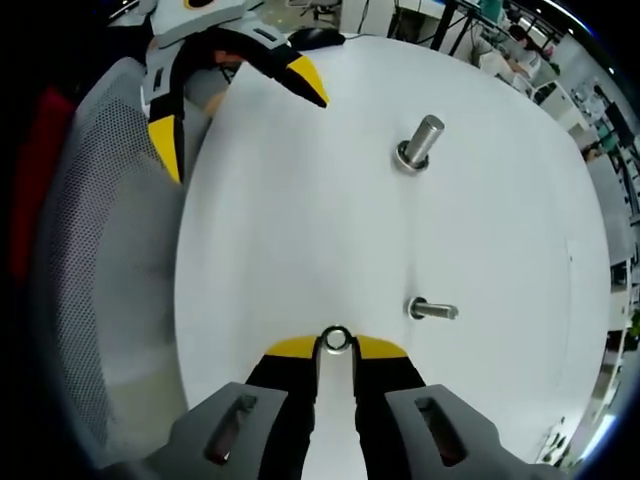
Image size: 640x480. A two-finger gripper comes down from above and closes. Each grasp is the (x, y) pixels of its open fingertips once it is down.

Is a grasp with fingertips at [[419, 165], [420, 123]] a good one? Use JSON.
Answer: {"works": true}

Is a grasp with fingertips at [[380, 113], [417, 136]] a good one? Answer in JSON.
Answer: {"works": false, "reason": "finger_hits_object"}

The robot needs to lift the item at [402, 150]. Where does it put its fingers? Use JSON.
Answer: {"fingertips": [[401, 132], [439, 157]]}

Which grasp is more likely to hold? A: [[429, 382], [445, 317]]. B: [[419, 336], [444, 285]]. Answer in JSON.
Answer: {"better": "B", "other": "finger_hits_object"}

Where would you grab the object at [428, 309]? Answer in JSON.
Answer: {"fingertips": [[422, 330], [439, 289]]}

